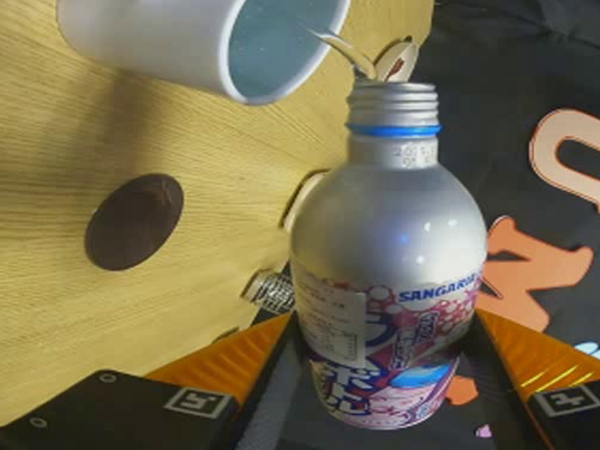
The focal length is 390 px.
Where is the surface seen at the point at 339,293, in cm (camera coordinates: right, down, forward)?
(1.1, 2.4, 11.5)

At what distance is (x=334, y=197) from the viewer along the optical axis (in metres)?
0.114

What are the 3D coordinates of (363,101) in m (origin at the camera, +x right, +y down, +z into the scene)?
(0.018, -0.041, 0.106)

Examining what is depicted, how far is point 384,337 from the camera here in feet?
0.383

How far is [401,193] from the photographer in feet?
0.348

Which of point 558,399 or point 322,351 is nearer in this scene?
point 558,399

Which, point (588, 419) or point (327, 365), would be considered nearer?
point (588, 419)

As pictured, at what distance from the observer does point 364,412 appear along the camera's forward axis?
14.3cm

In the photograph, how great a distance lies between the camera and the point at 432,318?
0.370ft

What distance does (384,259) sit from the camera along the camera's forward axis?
0.342 ft

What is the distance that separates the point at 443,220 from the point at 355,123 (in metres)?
0.042

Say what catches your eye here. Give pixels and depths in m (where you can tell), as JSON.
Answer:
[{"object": "coaster", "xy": [135, 221]}, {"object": "bottle", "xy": [388, 258], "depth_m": 0.104}, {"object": "cup", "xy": [196, 12]}]

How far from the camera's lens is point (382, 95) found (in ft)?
0.334

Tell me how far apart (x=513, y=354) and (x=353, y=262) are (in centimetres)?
6.3

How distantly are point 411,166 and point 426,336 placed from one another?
0.208 feet

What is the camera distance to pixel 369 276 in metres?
0.107

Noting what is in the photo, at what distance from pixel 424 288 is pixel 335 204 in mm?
38
